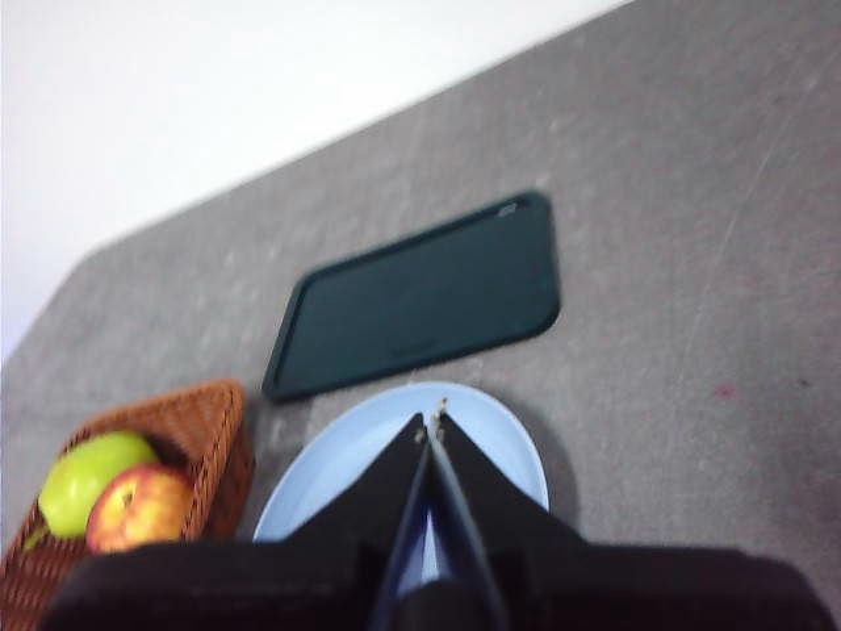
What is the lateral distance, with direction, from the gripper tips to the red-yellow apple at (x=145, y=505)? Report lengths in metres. Something like 0.19 m left.
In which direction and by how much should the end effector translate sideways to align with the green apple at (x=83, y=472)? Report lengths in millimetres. 252 mm left, approximately.
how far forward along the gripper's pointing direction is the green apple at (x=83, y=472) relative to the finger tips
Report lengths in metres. About 0.26 m along the axis.
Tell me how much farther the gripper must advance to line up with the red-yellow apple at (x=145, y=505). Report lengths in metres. 0.21 m more.
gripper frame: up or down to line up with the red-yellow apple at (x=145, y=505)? Go down.
